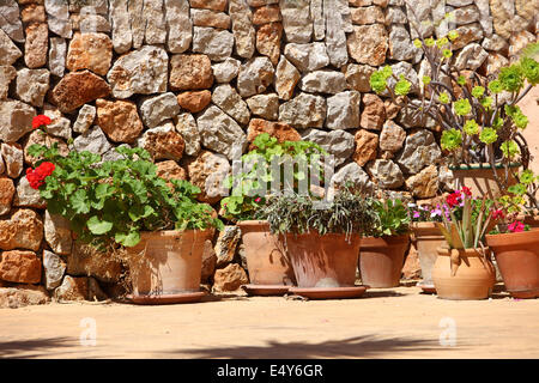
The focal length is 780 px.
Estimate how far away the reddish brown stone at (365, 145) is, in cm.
613.7
